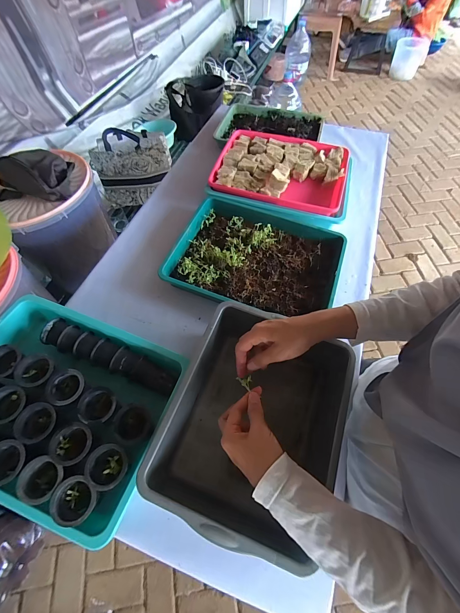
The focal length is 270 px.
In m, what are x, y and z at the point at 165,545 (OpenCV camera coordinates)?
(-0.091, 0.338, 0.381)

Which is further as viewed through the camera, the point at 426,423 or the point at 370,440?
the point at 370,440

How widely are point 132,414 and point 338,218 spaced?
582 millimetres

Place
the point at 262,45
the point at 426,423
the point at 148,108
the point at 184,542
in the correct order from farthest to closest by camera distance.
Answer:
the point at 262,45 > the point at 148,108 > the point at 184,542 > the point at 426,423

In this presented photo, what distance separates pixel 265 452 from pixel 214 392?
17.5 centimetres

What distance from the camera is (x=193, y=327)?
539mm

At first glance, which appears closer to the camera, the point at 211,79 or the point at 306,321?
the point at 306,321

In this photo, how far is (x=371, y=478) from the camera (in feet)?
1.155

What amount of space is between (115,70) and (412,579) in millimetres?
2108

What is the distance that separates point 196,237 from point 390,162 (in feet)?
6.816

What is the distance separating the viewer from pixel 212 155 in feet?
2.743

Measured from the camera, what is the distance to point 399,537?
0.892ft

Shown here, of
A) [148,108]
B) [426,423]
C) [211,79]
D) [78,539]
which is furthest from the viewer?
[148,108]

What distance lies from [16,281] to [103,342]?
1.141 feet

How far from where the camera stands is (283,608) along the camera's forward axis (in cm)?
35.8

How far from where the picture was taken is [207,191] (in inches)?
26.01

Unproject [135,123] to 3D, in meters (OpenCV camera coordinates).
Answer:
(-0.557, -1.085, 1.603)

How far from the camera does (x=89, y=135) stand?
4.491 ft

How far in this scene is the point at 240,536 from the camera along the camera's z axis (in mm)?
310

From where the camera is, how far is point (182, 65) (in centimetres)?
189.4

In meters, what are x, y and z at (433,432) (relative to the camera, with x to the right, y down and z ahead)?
(0.165, 0.102, 0.219)

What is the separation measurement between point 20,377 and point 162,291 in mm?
279
